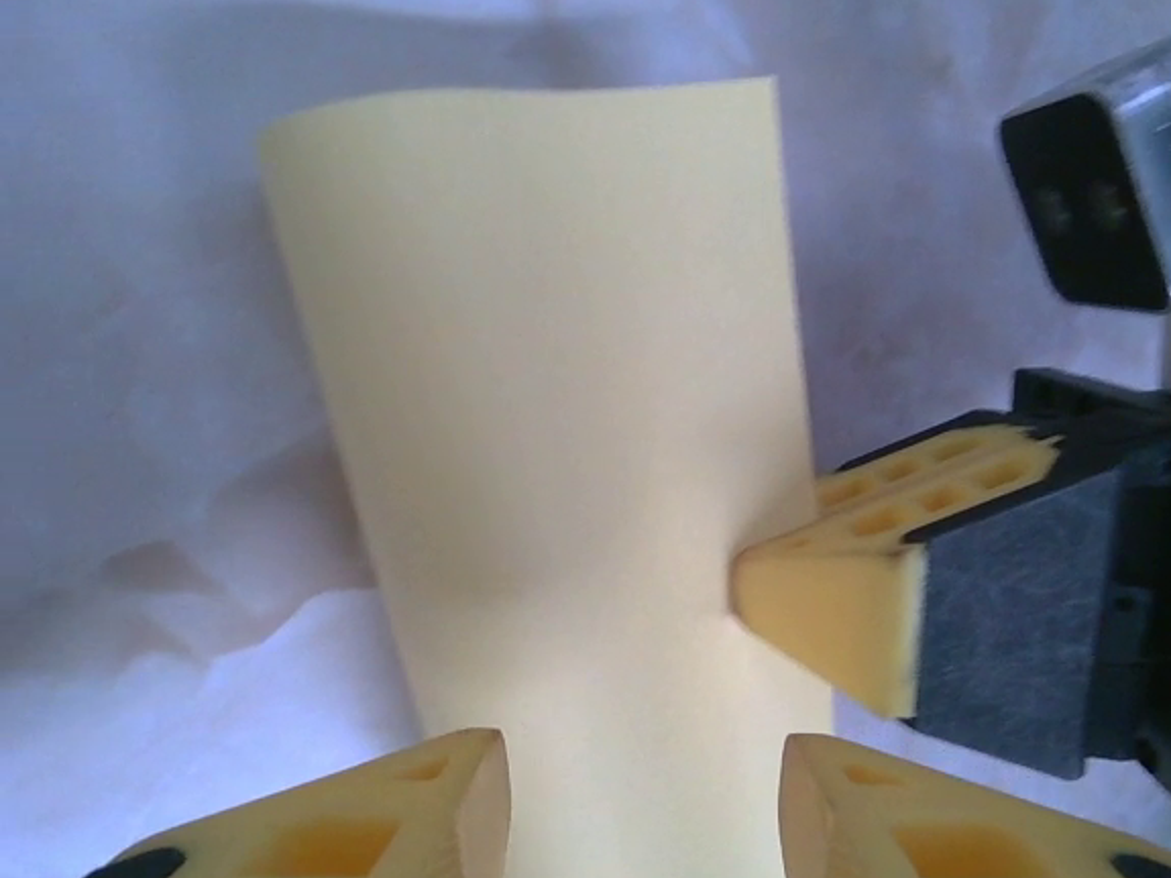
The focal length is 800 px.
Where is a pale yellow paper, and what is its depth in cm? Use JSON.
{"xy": [540, 280], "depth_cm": 12.9}
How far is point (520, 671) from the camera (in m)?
0.142
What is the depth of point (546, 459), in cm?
13.6
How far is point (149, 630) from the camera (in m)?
0.116
